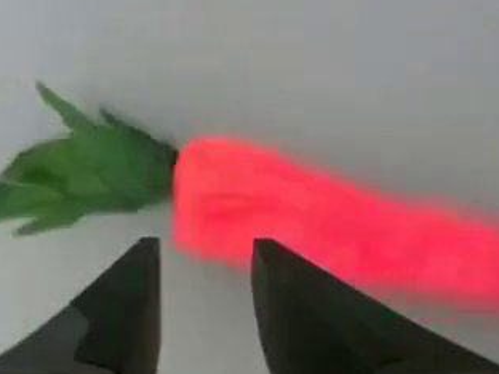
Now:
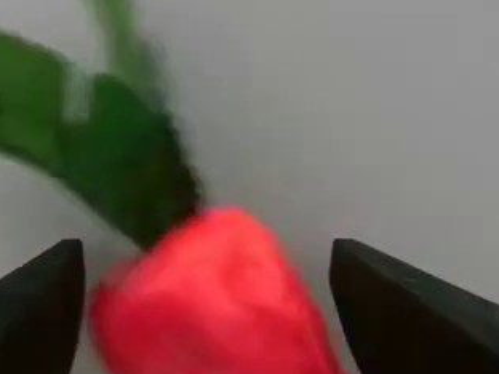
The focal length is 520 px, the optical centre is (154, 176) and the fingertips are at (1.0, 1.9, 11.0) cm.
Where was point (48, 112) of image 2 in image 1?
[83, 165]
